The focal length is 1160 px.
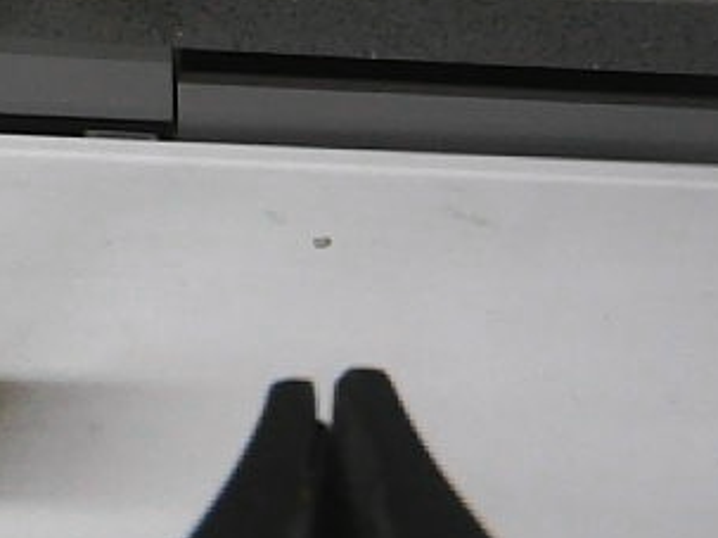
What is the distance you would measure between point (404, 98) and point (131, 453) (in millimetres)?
266

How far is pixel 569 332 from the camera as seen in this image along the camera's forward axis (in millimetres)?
501

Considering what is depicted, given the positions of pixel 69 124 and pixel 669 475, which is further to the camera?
pixel 69 124

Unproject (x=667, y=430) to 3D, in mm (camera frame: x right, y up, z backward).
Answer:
(116, -60, -455)

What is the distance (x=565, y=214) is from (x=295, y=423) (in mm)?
490

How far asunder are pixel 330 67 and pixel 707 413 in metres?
0.27

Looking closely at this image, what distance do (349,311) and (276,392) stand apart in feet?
1.30

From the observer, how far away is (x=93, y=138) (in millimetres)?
617

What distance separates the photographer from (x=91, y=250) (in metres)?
0.53

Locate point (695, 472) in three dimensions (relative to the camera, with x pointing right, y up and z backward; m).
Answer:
(0.121, -0.072, -0.437)

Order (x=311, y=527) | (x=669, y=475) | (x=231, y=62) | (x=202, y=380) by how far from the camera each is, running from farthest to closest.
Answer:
1. (x=231, y=62)
2. (x=202, y=380)
3. (x=669, y=475)
4. (x=311, y=527)

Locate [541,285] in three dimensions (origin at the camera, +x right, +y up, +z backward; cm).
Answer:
(8.2, -0.7, -52.9)

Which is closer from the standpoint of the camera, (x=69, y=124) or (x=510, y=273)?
(x=510, y=273)

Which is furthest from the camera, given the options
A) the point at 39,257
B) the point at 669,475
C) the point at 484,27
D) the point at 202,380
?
the point at 484,27

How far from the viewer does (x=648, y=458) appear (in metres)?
0.44

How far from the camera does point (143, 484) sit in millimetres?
416

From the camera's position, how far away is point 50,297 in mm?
500

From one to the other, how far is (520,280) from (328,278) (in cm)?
8.6

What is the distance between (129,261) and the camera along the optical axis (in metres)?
0.53

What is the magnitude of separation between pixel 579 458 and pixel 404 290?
0.383ft

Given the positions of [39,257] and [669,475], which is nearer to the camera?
[669,475]

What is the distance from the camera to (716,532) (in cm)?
41.5

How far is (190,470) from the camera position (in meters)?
0.42
